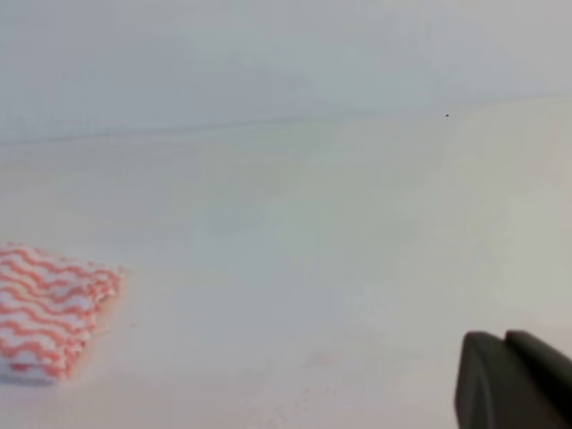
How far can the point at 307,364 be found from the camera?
0.931ft

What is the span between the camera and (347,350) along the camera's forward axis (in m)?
0.292

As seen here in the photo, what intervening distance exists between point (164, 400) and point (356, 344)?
0.411 feet

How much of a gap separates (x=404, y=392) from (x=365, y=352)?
34mm

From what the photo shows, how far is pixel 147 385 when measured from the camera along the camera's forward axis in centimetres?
27.3

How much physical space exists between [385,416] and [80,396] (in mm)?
181

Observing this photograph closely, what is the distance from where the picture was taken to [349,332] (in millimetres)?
304

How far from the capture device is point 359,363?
28.4cm

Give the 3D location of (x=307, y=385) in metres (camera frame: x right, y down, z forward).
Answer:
(0.014, 0.109, 0.271)

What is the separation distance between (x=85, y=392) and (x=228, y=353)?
0.288 ft

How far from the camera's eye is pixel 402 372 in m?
0.279

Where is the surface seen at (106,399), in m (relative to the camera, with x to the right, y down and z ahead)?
(-0.106, 0.115, 0.266)

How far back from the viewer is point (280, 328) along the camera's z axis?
30.7 centimetres

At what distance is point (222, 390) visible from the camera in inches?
10.62

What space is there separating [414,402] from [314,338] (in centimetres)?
7.3

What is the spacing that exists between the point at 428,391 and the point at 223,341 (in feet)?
0.436

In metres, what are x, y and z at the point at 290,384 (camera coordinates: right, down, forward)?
(0.003, 0.109, 0.272)

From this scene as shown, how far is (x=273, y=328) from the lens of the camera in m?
0.307
